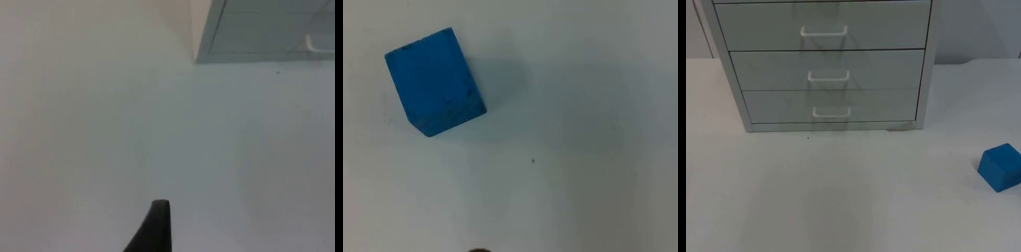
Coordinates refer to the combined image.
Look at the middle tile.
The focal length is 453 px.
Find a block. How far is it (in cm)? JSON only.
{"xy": [436, 81], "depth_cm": 29.5}
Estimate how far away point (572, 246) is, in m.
0.316
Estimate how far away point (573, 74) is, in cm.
34.1
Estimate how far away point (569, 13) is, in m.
0.351
